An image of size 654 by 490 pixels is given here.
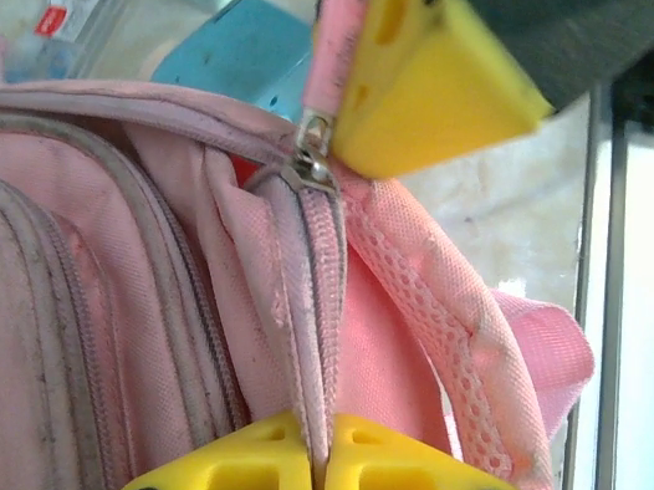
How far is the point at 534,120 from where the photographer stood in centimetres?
9.2

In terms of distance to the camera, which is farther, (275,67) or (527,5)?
(275,67)

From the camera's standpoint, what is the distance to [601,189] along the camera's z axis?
28.0cm

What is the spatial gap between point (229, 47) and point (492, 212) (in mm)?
161

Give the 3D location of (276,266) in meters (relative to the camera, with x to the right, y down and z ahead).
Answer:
(-0.009, 0.004, 0.086)

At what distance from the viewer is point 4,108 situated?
13.2cm

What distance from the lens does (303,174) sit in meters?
0.094

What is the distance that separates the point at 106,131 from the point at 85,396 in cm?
7.0

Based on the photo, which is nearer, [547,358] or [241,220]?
[241,220]

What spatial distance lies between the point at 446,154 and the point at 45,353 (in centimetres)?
8.9

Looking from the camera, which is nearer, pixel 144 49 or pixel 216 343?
pixel 216 343

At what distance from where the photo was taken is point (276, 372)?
91 millimetres

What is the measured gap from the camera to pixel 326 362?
3.13 inches

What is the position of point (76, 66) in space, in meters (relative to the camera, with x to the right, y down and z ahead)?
(-0.146, -0.104, 0.283)

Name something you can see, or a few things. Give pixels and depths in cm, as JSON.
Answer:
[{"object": "zip", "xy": [326, 295], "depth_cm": 8.4}]

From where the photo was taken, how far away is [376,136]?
9.9 centimetres

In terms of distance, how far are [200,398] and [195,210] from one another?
4.1 cm

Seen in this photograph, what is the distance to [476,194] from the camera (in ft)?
0.900
